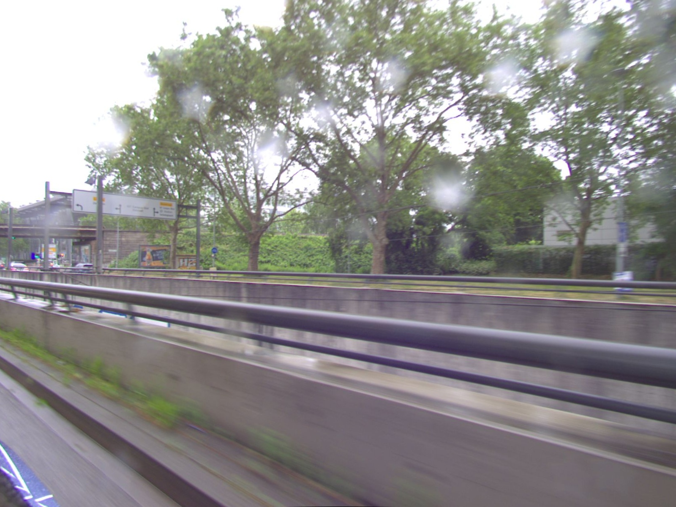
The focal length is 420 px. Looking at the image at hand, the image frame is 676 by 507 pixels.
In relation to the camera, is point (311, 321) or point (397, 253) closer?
point (311, 321)

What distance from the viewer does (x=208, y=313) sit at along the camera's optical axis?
698 inches

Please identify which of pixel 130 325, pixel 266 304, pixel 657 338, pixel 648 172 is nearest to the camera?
pixel 657 338

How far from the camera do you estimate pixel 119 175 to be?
41.4m

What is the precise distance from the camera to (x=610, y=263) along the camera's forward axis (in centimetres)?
3478

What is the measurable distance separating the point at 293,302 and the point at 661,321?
9974mm

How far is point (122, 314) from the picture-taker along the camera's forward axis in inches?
931

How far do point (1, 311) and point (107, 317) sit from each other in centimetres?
1862

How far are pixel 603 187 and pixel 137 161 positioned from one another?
1597 inches

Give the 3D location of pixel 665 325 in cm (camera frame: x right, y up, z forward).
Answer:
(592, -127, 755)

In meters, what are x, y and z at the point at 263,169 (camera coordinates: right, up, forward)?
(-6.26, 6.86, 35.30)

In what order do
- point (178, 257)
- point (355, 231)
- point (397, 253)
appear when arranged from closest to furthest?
1. point (397, 253)
2. point (355, 231)
3. point (178, 257)

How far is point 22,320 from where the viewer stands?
280 inches

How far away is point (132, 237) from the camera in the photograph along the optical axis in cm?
6345

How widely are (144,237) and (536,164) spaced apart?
54.5 metres

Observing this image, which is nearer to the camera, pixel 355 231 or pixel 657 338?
pixel 657 338

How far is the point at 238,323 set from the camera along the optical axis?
16278 millimetres

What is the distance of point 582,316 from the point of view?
8.44 meters

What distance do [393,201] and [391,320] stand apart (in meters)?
23.7

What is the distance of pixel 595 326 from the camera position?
27.2ft

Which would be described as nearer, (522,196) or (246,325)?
(246,325)

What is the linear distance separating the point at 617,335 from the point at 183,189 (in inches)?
1839

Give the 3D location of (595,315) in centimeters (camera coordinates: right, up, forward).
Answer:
(509, -120, 827)
